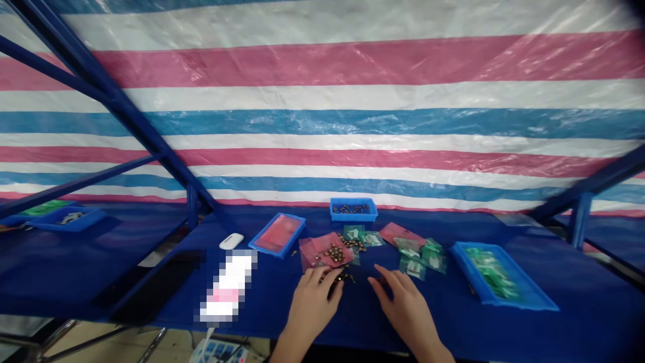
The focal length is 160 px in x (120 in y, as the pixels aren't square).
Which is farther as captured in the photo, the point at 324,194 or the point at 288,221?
the point at 324,194

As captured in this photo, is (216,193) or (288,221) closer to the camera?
(288,221)

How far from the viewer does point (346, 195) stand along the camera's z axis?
575 millimetres

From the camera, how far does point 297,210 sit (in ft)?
2.050

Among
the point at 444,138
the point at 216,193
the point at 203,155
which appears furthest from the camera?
the point at 216,193

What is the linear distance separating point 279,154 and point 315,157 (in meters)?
0.109

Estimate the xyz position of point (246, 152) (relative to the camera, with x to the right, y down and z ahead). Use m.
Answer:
(-0.227, -0.122, 0.481)

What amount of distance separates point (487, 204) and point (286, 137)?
0.725 m

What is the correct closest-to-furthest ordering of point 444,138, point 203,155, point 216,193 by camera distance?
point 444,138
point 203,155
point 216,193

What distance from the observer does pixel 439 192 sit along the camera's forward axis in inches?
19.78

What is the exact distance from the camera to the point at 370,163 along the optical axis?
19.00 inches

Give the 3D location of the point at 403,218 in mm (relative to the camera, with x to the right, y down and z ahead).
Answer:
(299, 175, 579)

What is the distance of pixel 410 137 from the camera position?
41.8 cm

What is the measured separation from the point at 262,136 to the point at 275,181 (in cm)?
20.1

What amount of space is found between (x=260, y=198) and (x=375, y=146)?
461 mm

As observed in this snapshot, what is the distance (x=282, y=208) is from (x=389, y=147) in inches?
18.65

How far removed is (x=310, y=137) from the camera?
0.427 m

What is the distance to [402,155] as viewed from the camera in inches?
17.93

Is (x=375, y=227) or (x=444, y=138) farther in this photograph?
(x=375, y=227)

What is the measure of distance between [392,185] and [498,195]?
30.8 centimetres

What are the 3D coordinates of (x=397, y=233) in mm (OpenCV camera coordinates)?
(222, 197, 464)

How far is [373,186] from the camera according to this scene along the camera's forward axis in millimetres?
543

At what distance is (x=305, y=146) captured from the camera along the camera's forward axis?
44.9 cm
